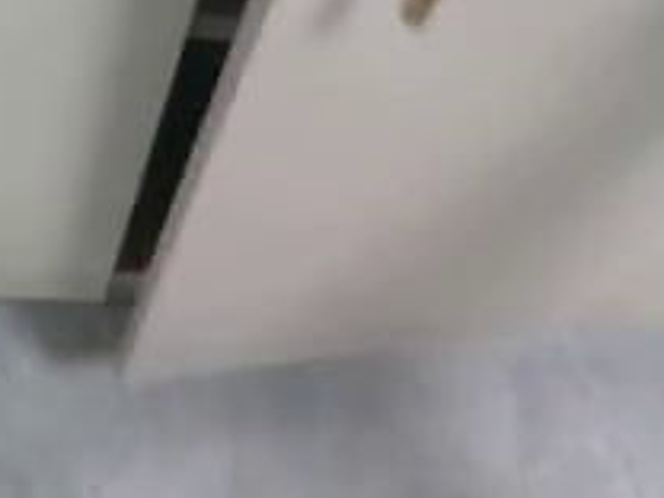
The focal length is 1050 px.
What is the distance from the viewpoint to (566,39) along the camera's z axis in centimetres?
53.3

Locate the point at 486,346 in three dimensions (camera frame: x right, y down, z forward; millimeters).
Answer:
(142, 93, 972)

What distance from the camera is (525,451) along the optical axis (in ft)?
3.089

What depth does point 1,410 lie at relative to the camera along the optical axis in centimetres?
80.0

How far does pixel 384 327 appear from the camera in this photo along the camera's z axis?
0.848 m

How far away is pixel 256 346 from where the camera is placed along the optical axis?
84.2cm

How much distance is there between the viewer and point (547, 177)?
2.156 feet

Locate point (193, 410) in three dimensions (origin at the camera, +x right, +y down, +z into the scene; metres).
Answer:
(-0.116, 0.135, 0.851)

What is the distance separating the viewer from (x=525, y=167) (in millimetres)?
646

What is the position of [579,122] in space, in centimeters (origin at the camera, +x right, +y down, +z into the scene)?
(13.8, -6.9, 60.7)

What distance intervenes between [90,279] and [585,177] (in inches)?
13.19

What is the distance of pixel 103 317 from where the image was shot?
33.75 inches

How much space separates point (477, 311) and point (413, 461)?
0.496 ft

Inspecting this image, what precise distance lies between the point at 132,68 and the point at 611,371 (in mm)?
646

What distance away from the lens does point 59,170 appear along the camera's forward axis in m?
0.591

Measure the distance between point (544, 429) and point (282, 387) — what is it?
253 millimetres
